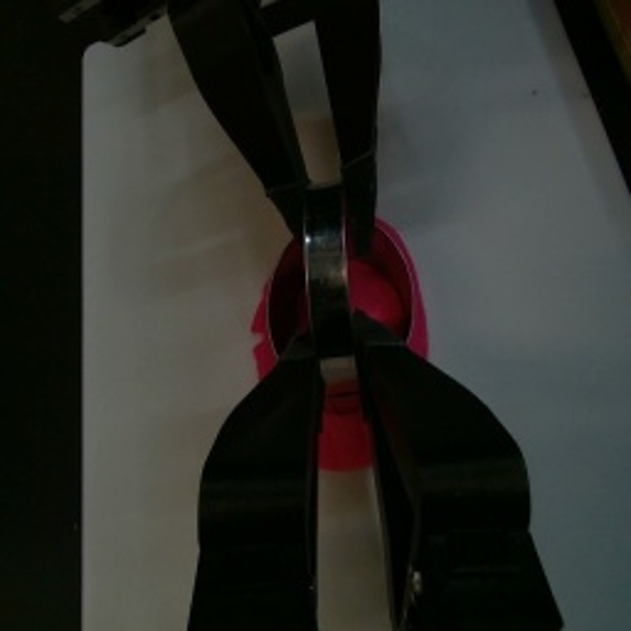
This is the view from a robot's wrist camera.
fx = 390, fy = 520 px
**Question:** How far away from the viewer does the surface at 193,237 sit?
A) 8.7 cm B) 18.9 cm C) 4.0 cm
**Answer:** B) 18.9 cm

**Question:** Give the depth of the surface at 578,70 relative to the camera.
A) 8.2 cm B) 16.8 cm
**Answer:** B) 16.8 cm

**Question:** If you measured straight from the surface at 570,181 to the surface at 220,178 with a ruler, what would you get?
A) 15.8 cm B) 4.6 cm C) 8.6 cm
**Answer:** A) 15.8 cm

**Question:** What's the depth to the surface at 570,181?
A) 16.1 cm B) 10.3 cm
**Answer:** A) 16.1 cm

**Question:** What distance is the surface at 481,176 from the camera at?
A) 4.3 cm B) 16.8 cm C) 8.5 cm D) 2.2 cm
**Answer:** B) 16.8 cm

